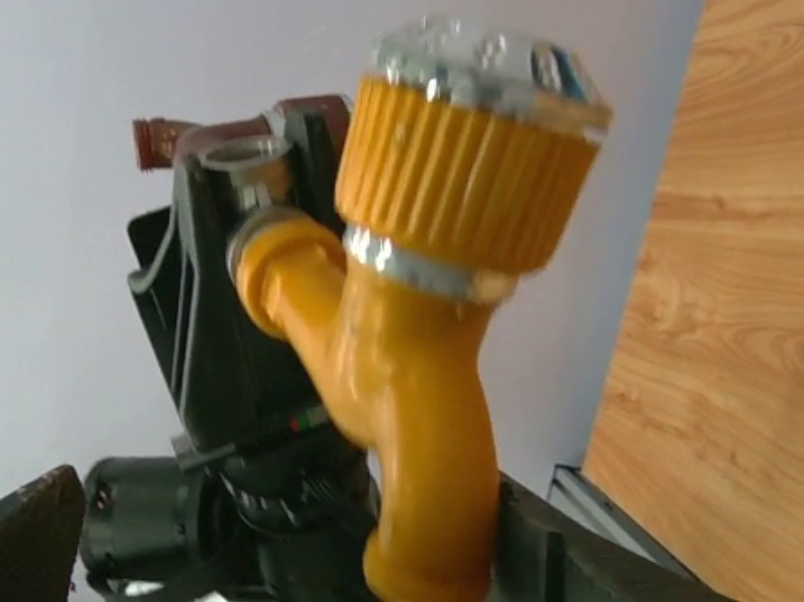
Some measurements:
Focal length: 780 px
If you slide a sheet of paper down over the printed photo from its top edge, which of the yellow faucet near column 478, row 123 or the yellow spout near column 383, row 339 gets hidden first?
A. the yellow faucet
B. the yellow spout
A
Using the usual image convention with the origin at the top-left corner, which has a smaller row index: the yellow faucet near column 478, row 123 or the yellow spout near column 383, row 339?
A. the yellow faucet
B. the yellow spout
A
